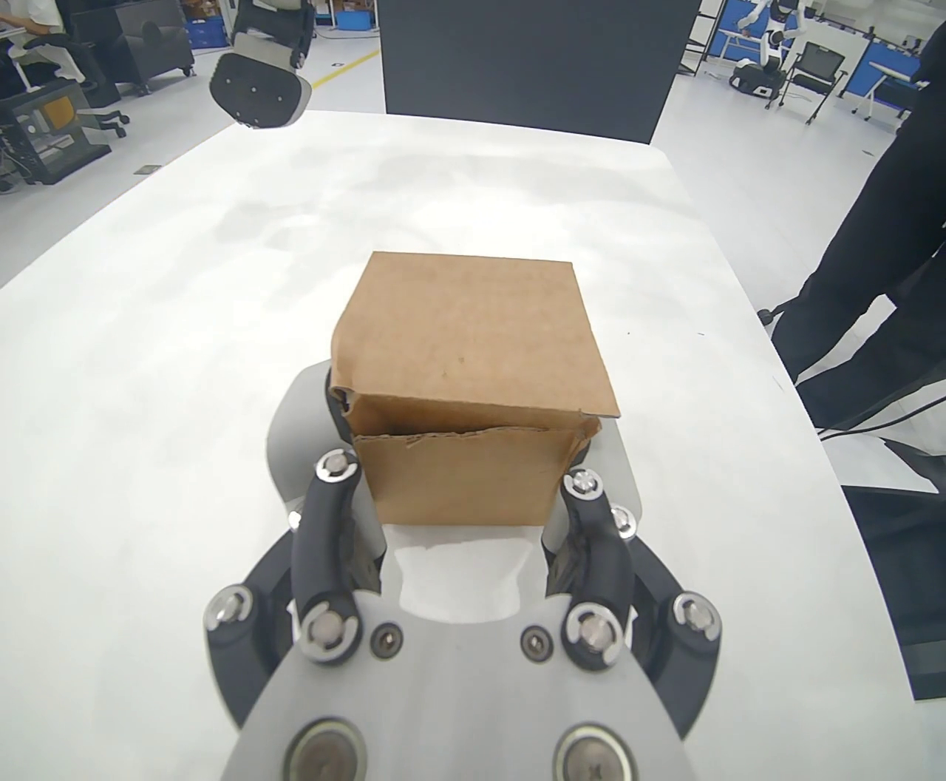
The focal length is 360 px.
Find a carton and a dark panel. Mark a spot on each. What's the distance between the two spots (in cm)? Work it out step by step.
Carton: pixel (474, 347), depth: about 10.7 cm
Dark panel: pixel (518, 66), depth: about 83.4 cm
Gap across the image: about 81.2 cm
Depth gap = 83.4 - 10.7 = 72.7 cm
Distance = sqrt(gap across the image^2 + depth gap^2) = sqrt(81.2^2 + 72.7^2) = 109.0 cm
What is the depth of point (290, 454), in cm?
9.1
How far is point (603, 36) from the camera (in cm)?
76.1
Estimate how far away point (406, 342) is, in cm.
10.7
